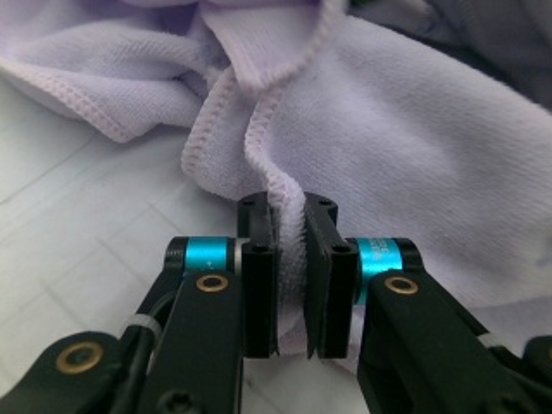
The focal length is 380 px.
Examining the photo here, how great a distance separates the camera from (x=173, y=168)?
0.437 ft

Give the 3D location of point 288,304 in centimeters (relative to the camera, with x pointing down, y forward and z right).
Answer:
(2.2, 8.7, 0.3)

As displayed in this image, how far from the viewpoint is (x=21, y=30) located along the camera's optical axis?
122 mm

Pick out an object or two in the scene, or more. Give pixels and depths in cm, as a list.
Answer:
- lilac towel (414,173): 9.5 cm

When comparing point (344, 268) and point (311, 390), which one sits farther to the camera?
point (311, 390)

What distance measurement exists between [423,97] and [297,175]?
0.036m

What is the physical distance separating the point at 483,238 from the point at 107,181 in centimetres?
11.3

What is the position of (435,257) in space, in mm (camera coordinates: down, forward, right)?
(13, 100, 41)

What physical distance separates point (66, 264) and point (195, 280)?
0.200 feet

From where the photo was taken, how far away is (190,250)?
7.7 centimetres

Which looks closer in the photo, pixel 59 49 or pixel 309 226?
pixel 309 226

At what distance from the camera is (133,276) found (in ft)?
0.359

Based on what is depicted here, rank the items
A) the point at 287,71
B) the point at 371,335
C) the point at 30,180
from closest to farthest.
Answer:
the point at 371,335
the point at 287,71
the point at 30,180

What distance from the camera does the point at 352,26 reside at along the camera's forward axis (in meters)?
0.100

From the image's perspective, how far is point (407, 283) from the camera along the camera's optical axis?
0.233 feet

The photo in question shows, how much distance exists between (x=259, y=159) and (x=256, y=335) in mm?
43

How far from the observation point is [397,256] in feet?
0.259

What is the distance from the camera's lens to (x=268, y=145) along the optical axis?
10.0 cm
